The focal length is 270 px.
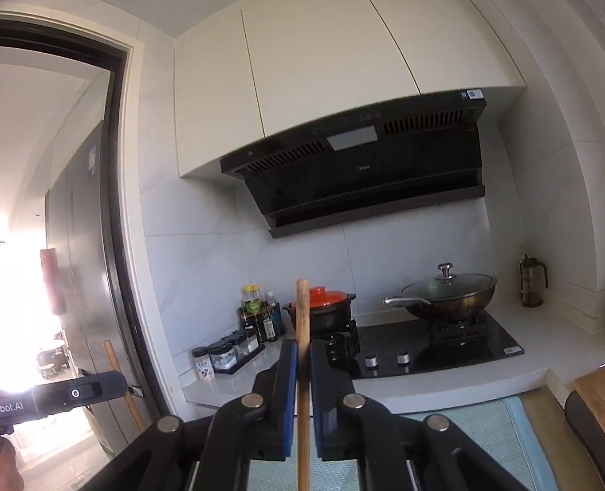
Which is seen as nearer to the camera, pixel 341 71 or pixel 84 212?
pixel 341 71

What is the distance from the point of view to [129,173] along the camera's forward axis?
2.354ft

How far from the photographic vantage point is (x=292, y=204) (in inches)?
41.25

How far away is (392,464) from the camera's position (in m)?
0.056

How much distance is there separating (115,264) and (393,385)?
33.65 inches

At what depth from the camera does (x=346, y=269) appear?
112.9 cm

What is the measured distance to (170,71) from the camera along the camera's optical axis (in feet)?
3.107

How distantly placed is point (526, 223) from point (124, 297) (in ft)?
4.777

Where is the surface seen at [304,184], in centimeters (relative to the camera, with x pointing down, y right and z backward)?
(-22.8, 0.6, -99.4)

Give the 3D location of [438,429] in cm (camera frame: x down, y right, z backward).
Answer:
(6.2, 4.8, -7.0)

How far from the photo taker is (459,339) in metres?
0.647

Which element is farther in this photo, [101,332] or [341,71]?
[101,332]

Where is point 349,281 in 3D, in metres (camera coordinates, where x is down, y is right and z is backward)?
(0.150, 0.198, -1.125)

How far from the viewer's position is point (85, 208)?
0.828 m

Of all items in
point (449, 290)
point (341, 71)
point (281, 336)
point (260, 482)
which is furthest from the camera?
point (281, 336)

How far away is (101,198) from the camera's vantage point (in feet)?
2.365

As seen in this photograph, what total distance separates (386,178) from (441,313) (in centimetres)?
50.6

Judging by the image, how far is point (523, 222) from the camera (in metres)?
0.837

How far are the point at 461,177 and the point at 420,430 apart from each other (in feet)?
3.305

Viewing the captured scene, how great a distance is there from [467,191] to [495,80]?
0.437m

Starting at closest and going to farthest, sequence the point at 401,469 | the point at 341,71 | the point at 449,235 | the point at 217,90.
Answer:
the point at 401,469
the point at 341,71
the point at 217,90
the point at 449,235

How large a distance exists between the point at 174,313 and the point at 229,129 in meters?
0.647

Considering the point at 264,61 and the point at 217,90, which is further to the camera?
the point at 217,90
